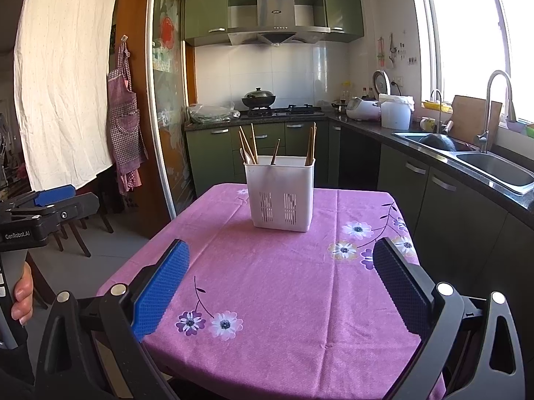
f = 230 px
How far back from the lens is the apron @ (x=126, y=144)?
119.6 cm
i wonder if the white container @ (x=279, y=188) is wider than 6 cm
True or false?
True
